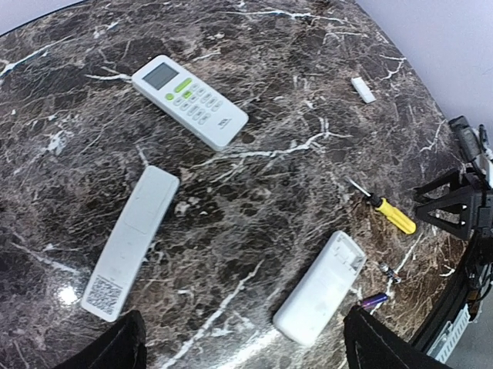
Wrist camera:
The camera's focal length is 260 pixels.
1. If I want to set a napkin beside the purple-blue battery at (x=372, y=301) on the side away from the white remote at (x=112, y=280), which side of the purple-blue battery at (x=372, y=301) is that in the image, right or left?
right
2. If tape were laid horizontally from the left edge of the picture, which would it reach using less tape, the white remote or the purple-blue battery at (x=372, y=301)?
the white remote
